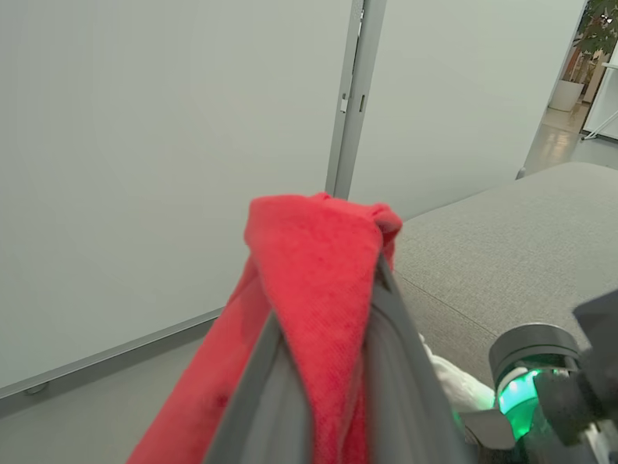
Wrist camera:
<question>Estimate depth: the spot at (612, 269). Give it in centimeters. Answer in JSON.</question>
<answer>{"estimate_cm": 51.2}</answer>
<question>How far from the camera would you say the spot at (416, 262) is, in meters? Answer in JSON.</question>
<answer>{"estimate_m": 0.519}</answer>
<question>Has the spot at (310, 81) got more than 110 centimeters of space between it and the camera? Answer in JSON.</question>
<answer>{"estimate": false}</answer>
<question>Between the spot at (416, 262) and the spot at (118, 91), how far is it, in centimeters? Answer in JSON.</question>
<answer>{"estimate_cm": 44.7}</answer>
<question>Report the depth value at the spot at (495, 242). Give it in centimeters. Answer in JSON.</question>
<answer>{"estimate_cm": 54.5}</answer>
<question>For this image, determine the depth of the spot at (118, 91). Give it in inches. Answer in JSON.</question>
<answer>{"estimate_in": 18.9}</answer>
